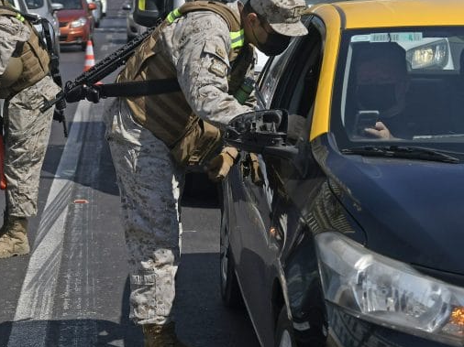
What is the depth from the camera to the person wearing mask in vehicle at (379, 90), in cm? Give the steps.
Edge pixels: (382, 42), (375, 138)
Real size across the line of sight: about 39.1 cm
Size in pixels = sqrt((382 - 375)^2 + (138 - 42)^2) = 96 px
Focal length: about 1200 px
Depth = focal length * real size / size in pixels = 1200 * 39.1 / 96 = 488.8 cm
